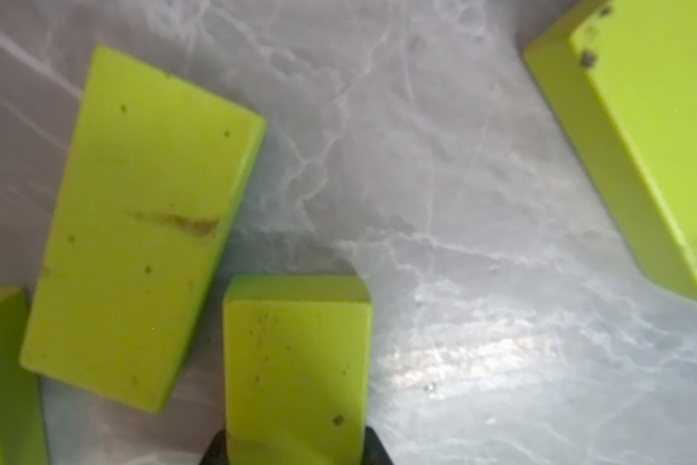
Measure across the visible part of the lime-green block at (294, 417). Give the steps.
Physical span ~ 2.9 cm
Opposite edges: (227, 417), (365, 417)
Apparent span = 365 - 227 = 138 px
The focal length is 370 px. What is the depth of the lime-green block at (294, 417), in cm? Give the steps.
Depth = focal length * physical span / apparent span = 370 * 2.9 / 138 = 7.8 cm
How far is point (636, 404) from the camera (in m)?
0.094
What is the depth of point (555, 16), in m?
0.074
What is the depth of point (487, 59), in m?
0.075
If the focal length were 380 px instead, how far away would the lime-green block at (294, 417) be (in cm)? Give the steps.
Depth = focal length * physical span / apparent span = 380 * 2.9 / 138 = 8.0 cm
